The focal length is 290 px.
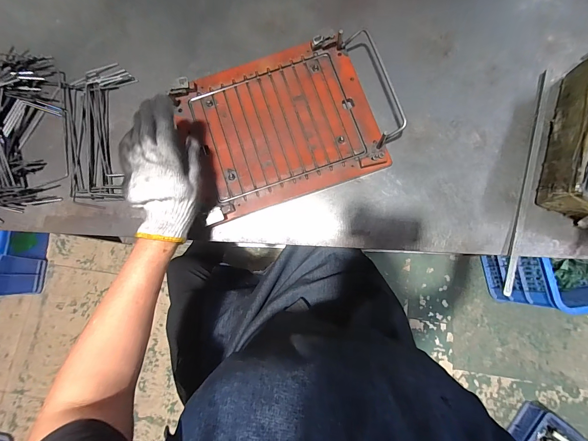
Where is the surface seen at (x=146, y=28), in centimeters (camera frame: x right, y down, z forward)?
(-26.8, -34.9, 51.7)

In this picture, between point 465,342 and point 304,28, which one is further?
point 465,342

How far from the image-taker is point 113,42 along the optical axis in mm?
511

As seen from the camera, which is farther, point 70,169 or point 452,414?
point 70,169

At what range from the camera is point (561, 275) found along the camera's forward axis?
3.305ft

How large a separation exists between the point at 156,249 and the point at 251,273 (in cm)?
42.9

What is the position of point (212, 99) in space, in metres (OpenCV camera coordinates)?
(-0.134, -0.198, 0.468)

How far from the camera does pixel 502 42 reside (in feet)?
1.537

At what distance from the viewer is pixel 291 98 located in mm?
458

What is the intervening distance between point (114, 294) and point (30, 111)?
39.7 centimetres

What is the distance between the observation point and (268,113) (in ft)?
1.510

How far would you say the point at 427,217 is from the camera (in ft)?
1.424

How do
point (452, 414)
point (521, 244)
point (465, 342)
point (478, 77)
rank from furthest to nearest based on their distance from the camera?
1. point (465, 342)
2. point (478, 77)
3. point (521, 244)
4. point (452, 414)

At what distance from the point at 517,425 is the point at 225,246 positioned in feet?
3.922

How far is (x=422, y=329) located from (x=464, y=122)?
843 millimetres

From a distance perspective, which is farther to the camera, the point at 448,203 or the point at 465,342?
the point at 465,342

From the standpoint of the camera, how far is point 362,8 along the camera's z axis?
1.600 ft

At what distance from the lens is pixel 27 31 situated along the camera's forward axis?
0.506 meters

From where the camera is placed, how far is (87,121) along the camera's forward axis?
48.2cm

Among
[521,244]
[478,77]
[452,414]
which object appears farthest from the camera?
[478,77]

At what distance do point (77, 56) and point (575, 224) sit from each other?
0.846m

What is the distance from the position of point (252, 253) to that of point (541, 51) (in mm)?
977

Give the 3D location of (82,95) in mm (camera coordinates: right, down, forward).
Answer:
(-361, -214, 488)
